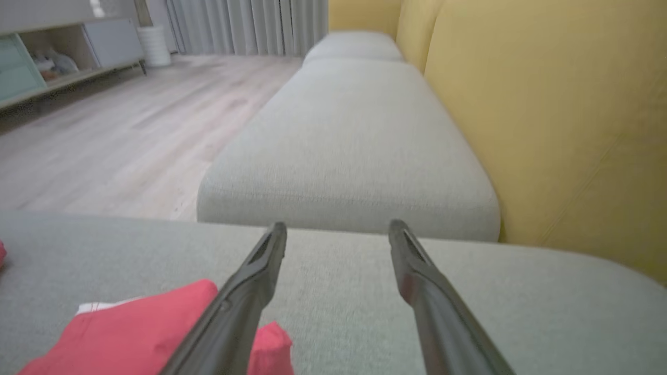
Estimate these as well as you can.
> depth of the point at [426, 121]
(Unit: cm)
60.9 cm
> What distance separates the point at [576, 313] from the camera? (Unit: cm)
23.1 cm
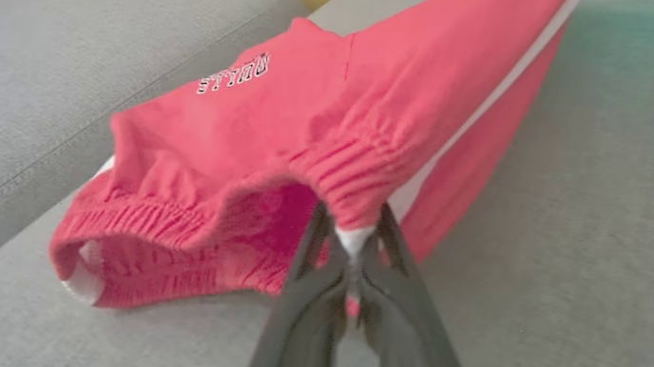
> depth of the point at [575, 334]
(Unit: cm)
16.1 cm
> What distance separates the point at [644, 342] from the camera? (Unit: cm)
15.6 cm
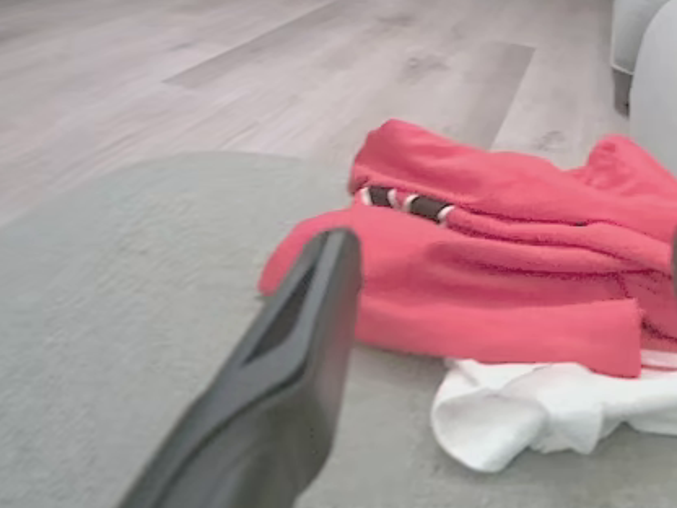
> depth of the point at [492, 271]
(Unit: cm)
30.9 cm
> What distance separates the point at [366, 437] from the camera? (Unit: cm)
27.3 cm
